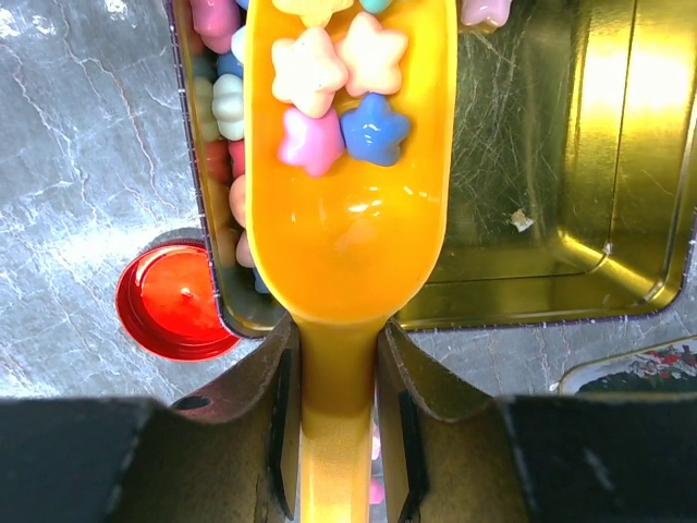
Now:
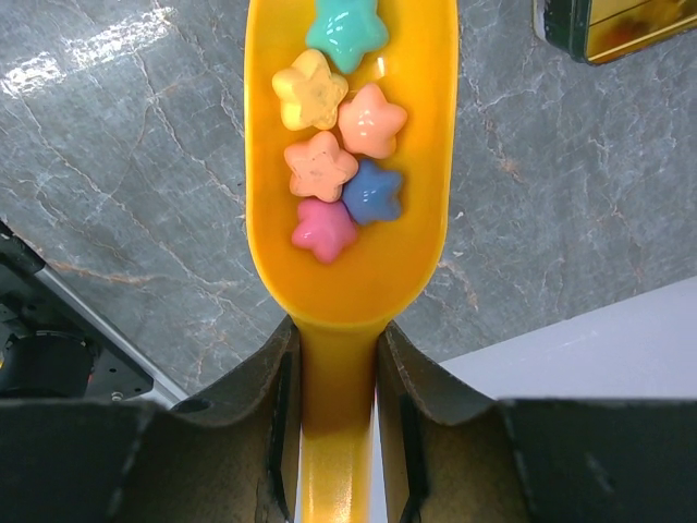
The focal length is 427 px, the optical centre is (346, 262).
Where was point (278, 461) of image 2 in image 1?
on the gripper
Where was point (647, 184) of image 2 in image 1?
out of view
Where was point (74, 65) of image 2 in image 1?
out of view
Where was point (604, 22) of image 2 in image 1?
out of view
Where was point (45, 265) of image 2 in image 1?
out of view
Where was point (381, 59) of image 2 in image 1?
out of view
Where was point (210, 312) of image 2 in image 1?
out of view
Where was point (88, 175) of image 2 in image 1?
out of view
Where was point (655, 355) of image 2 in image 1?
out of view
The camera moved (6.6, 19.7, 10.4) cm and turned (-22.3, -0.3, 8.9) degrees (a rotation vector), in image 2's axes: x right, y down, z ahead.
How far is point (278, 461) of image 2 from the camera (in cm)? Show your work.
Same point in image 1: it moves with the camera, so can't triangulate
Depth ≈ 8.5 cm
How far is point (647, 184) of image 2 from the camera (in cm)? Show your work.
Same point in image 1: out of view, so can't triangulate
Depth ≈ 40.1 cm
